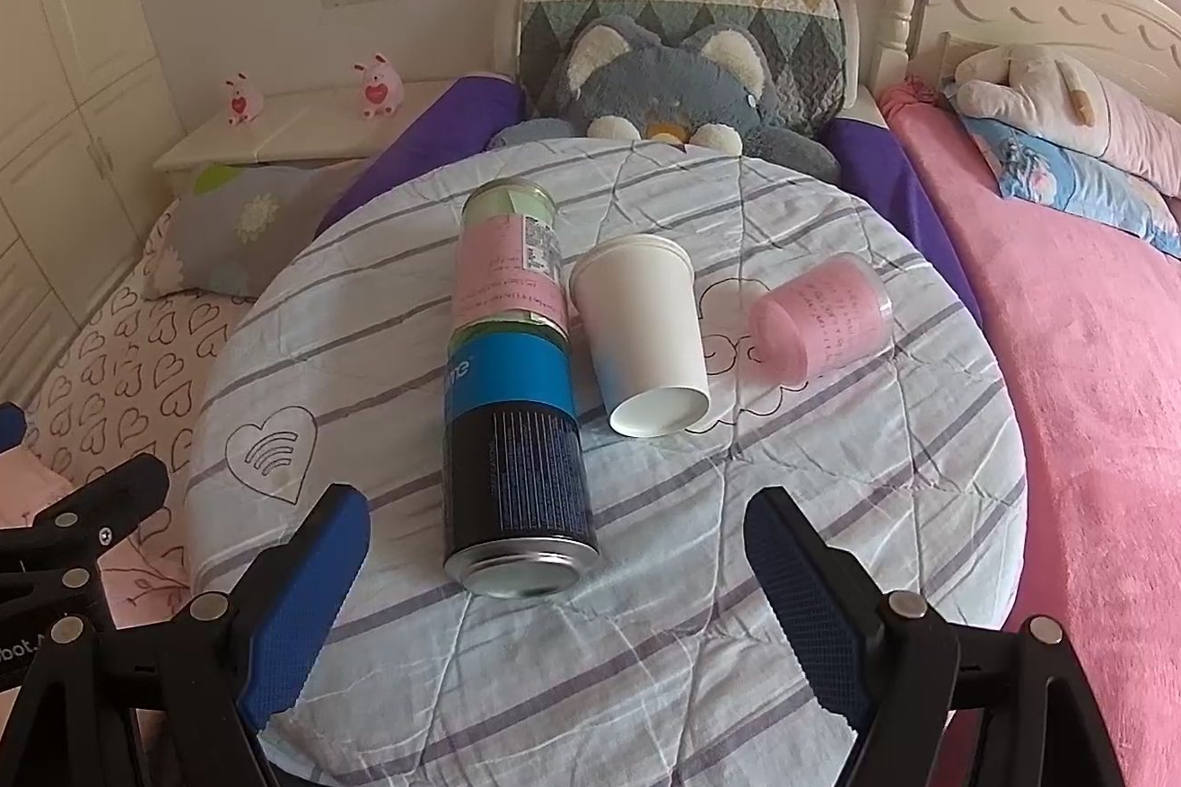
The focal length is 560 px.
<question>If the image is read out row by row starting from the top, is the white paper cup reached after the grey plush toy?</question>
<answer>yes</answer>
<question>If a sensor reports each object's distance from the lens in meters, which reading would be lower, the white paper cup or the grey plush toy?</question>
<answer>the white paper cup</answer>
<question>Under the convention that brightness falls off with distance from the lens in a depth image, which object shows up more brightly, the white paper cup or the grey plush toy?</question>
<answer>the white paper cup</answer>
